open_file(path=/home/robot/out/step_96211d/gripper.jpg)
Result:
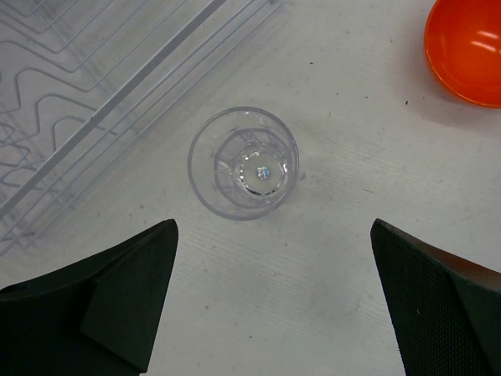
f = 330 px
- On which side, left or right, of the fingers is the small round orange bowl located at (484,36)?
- Confirmed: right.
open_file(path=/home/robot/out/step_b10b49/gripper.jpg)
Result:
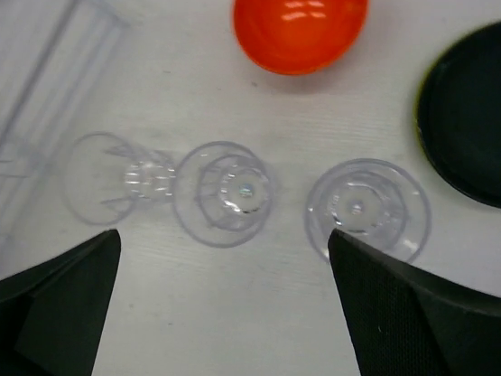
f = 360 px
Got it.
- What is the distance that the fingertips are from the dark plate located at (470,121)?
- It measures 9.9 in.
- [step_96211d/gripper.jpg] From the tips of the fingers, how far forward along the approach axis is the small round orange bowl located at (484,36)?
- Close to 7.5 in.
